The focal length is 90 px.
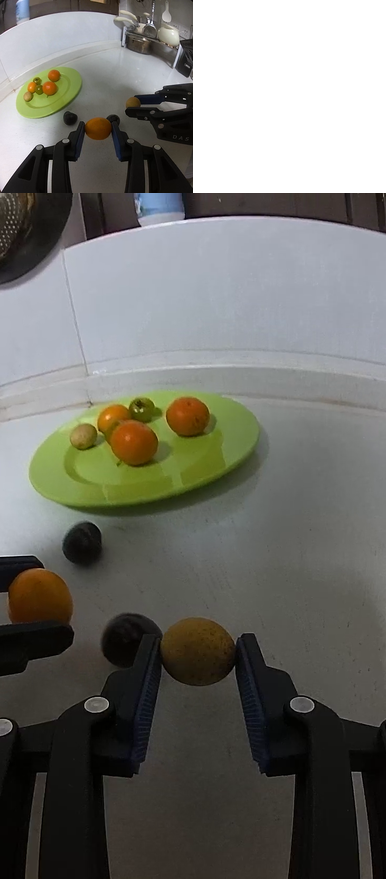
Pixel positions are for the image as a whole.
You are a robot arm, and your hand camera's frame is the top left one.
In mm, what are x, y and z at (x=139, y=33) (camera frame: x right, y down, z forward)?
(274, -414, 436)

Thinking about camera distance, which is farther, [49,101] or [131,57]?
[131,57]

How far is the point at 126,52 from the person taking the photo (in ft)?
1.67

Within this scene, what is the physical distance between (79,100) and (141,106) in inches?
6.02

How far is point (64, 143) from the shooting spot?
0.235ft

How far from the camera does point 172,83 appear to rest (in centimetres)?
28.3

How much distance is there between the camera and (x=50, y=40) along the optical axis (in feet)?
0.95

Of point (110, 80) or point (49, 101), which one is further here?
point (110, 80)

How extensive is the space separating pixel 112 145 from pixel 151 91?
0.665 feet

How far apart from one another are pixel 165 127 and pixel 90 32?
0.50 metres

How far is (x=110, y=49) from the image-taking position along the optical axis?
52.5 centimetres

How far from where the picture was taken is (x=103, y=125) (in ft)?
0.35

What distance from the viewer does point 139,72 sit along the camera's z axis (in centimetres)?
32.3

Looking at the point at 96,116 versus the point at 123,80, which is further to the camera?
the point at 123,80

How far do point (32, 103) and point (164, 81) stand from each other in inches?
18.21

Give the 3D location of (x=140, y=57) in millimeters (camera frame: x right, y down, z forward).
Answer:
(263, -237, 461)

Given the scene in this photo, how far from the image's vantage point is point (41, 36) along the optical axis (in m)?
0.25
